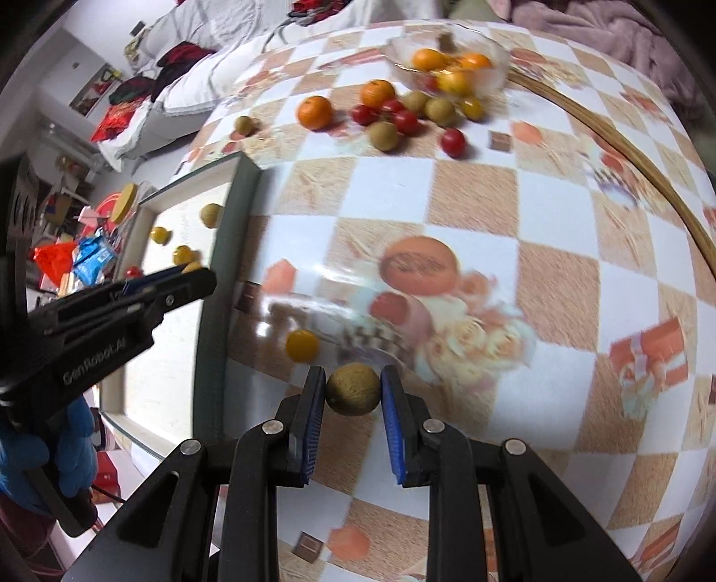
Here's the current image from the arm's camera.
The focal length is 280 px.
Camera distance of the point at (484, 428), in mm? 137 millimeters
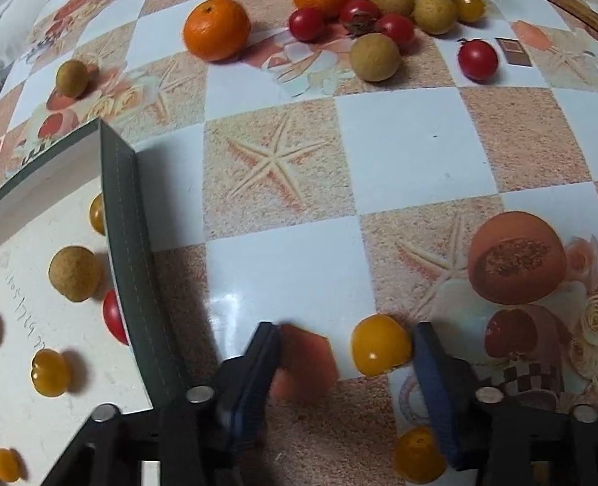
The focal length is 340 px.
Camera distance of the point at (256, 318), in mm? 132 millimeters
